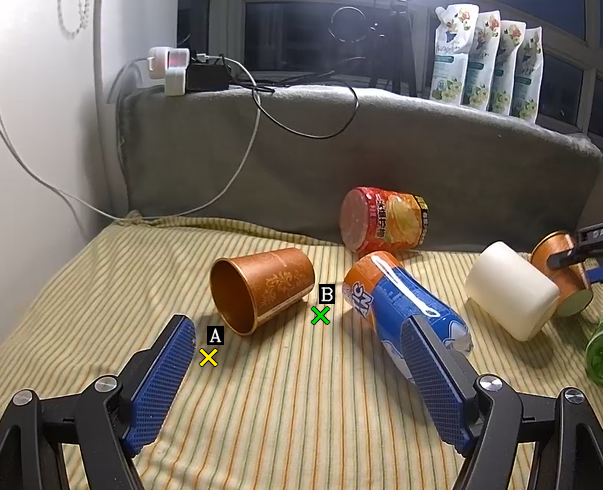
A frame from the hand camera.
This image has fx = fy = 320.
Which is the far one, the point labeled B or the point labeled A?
the point labeled B

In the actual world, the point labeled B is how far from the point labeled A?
roughly 4.6 inches

